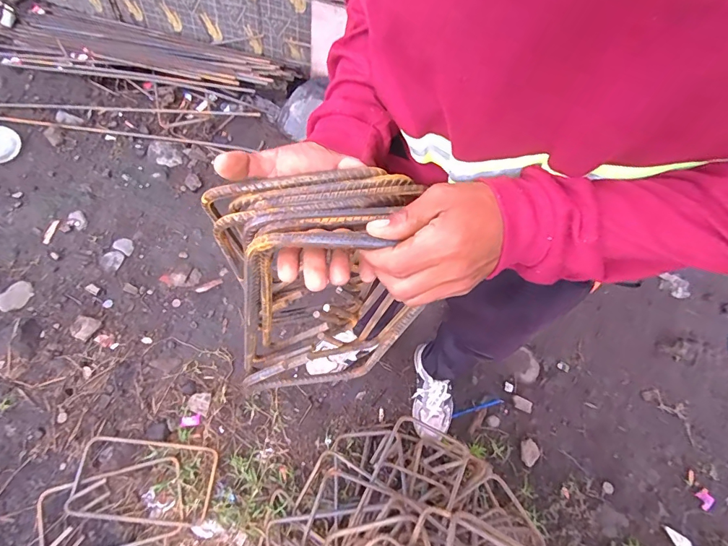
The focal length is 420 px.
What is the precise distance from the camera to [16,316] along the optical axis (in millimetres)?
1126

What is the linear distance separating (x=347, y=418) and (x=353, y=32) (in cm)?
100.4

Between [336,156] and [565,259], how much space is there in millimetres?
198

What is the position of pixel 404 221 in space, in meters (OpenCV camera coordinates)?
(0.028, -0.037, 0.302)

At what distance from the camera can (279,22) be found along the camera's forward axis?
1442mm

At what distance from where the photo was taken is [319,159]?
363 millimetres

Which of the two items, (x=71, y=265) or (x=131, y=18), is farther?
(x=131, y=18)

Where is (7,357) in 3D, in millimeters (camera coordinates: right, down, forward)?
(-990, 233, 1058)

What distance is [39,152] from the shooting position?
1.363m

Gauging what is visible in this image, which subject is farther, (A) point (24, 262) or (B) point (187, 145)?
(B) point (187, 145)

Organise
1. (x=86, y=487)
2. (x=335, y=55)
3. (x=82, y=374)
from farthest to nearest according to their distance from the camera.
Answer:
(x=82, y=374) → (x=86, y=487) → (x=335, y=55)

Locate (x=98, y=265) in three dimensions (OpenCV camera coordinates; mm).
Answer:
(-840, -24, 1233)

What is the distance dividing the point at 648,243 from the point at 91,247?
56.48 inches

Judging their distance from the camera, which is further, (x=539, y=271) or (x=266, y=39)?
(x=266, y=39)

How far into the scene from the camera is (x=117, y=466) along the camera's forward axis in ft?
3.257

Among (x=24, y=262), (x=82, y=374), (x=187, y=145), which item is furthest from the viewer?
(x=187, y=145)

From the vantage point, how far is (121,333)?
115.2cm

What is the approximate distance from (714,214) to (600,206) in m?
0.059

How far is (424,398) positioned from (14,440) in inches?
42.77

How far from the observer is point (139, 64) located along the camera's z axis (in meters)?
1.523

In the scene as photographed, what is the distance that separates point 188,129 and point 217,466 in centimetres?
114.5

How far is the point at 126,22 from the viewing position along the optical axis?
1605 mm

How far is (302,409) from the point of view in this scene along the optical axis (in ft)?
3.793
